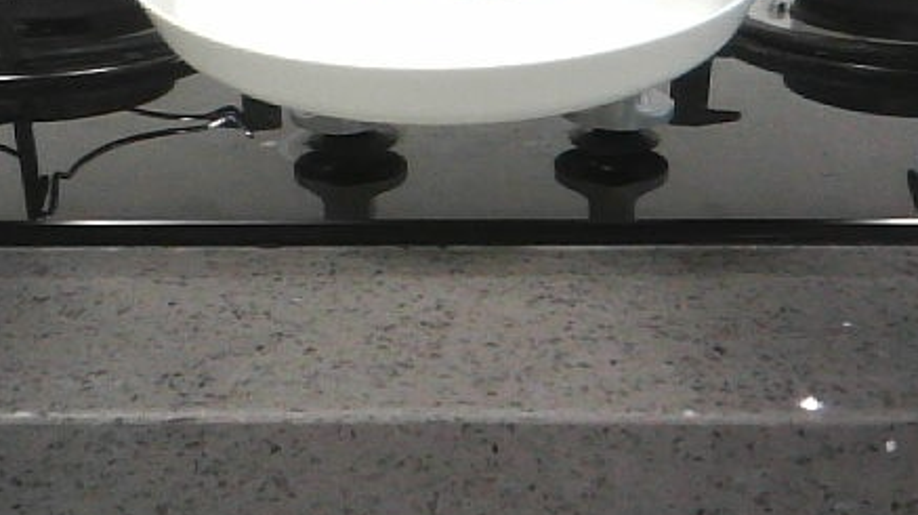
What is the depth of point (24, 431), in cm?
23.4
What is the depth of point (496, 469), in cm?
23.6
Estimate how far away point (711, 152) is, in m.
0.504
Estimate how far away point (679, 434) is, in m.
0.231
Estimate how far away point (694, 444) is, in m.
0.232
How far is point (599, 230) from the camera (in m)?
0.308
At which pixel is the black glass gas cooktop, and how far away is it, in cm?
(782, 177), 48.6 cm
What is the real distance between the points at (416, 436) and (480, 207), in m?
0.637
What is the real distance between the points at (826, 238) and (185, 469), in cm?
19.5
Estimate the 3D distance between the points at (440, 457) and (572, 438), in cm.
3.0
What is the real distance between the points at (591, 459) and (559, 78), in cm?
8.6
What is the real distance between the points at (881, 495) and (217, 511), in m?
0.153
